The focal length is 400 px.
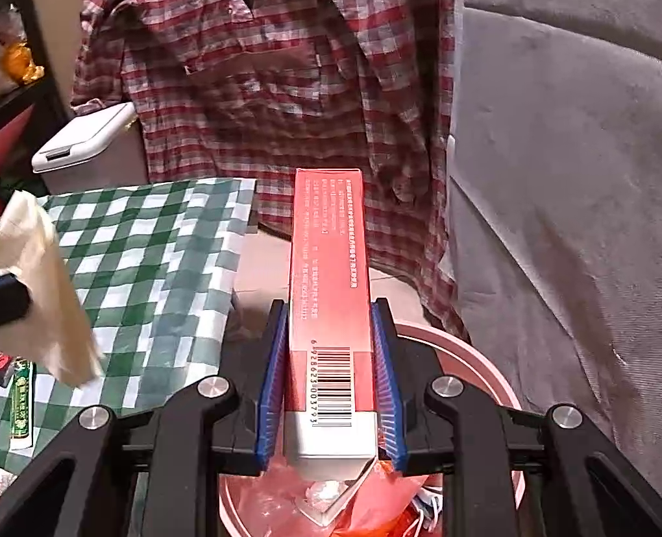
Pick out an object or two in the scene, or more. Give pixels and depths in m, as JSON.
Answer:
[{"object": "pink bin", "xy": [485, 375], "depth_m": 0.316}, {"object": "red box", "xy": [330, 304], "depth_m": 0.118}]

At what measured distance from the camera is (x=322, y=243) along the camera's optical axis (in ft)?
0.424

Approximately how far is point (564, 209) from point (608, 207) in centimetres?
4.8

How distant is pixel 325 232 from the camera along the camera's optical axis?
13.2 centimetres

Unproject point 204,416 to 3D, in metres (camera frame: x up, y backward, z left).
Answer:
(-0.031, -0.074, 0.025)

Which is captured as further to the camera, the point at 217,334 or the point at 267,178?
the point at 267,178

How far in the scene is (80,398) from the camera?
28.4cm

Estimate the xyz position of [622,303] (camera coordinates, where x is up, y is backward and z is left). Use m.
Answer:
(-0.024, -0.170, -0.153)

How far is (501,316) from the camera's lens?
34.6 centimetres

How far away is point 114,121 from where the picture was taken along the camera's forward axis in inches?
26.93

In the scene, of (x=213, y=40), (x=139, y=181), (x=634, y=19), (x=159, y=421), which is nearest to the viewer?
(x=159, y=421)

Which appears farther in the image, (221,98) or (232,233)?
(221,98)

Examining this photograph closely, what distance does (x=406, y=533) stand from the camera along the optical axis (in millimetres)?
386

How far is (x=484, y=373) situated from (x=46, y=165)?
0.797 m

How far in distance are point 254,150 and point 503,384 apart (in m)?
0.683

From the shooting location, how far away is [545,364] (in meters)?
0.269

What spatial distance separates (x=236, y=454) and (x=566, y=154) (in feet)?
0.785

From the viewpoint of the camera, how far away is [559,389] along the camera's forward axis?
24.7 cm
